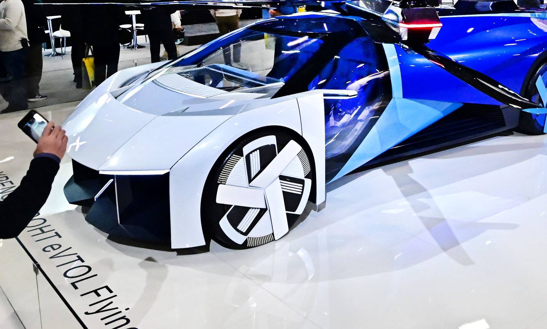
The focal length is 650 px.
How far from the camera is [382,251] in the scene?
137 inches

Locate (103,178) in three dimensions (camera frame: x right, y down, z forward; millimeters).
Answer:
(-883, 74, 3328)

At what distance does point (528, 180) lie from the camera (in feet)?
14.7

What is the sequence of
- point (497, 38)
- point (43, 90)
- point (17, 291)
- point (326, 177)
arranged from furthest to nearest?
point (43, 90) → point (497, 38) → point (326, 177) → point (17, 291)

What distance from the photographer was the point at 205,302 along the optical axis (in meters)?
2.96

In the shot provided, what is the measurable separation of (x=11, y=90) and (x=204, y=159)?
13.8ft

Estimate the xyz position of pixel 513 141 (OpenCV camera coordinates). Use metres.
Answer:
(1.85, -0.19, 5.31)

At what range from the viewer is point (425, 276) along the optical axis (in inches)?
127

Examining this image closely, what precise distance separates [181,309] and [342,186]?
1.76 meters

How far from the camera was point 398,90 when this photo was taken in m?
4.11

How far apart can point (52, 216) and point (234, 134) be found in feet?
4.50

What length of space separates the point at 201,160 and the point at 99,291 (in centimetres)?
77

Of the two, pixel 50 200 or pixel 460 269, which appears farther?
pixel 50 200

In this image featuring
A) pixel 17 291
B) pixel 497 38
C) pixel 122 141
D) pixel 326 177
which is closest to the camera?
pixel 17 291

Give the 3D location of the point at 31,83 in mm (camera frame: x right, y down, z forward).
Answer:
(-2541, -841, 6596)

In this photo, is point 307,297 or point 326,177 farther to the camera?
point 326,177

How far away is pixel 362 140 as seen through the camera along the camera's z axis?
3.98m

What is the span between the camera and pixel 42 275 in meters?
2.29

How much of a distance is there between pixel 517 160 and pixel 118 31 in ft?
13.6

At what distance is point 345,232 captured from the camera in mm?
3679

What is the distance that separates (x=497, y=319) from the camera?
288cm

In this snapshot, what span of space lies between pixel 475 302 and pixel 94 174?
76.1 inches

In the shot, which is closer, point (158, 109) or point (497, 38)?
point (158, 109)
